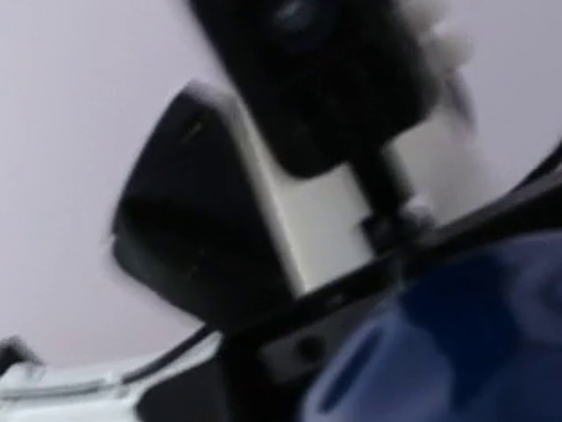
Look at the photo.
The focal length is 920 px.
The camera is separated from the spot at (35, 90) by 30.0 inches.
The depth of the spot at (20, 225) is 30.5 inches.
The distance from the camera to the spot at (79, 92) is 30.1 inches.
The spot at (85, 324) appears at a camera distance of 31.0 inches.
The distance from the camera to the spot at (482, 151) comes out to 31.0 inches.
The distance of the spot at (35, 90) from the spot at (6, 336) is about 8.5 inches.
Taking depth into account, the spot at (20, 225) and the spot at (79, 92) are 5.0 inches apart.
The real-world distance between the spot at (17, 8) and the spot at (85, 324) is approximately 11.0 inches.
